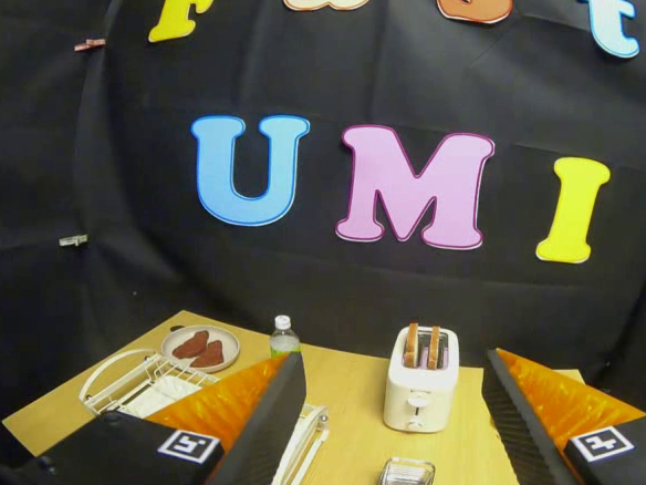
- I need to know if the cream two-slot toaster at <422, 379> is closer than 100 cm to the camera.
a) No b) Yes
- b) Yes
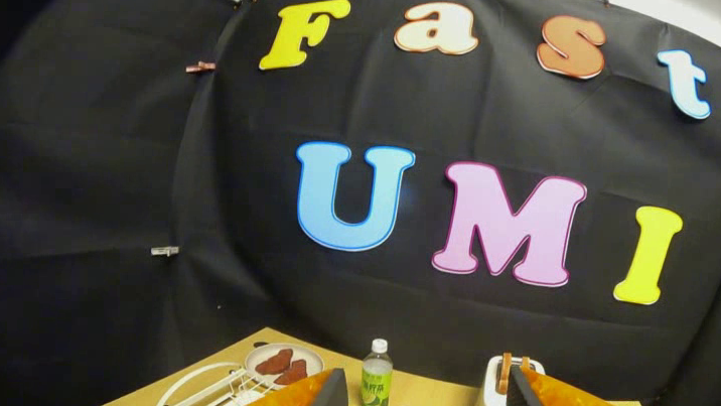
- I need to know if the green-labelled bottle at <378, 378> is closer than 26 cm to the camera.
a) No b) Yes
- a) No
